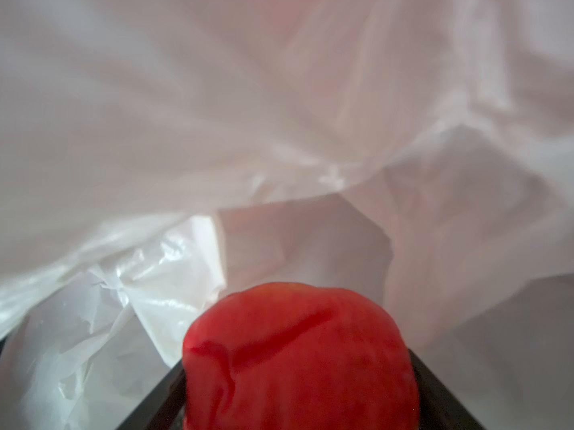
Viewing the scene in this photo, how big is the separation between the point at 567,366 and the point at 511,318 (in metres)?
0.025

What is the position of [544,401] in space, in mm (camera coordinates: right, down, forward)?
(116, 78, 119)

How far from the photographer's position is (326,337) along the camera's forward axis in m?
0.072

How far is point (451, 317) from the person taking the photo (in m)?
0.143

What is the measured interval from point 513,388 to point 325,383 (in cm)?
12.1

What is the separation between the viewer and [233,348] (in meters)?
0.073

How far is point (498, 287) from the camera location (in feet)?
0.432

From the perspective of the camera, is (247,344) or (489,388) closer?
(247,344)

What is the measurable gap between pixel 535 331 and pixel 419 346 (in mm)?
53

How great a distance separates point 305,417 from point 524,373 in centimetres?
12.5

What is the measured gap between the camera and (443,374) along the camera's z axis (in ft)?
0.470

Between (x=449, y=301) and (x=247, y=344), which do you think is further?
(x=449, y=301)

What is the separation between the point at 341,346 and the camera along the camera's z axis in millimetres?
71

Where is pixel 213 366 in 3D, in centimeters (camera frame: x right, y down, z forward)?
(-1.9, 3.7, 7.2)

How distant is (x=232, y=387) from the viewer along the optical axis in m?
0.069

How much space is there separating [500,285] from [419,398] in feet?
0.297

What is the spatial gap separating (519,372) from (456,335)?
0.028m

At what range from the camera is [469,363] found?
0.449 ft

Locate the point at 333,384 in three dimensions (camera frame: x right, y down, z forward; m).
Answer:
(0.011, 0.039, 0.066)

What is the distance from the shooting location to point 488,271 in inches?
5.30
